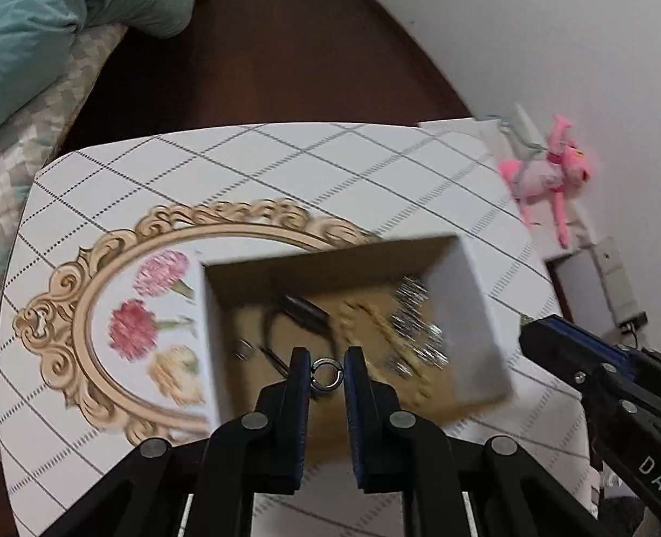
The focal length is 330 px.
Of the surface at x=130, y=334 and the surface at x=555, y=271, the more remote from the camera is the surface at x=555, y=271.
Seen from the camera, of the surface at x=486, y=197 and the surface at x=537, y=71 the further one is the surface at x=537, y=71.
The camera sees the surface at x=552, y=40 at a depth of 570 millimetres.
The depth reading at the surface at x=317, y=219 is 288 millimetres.
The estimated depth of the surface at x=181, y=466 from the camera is 66 millimetres.
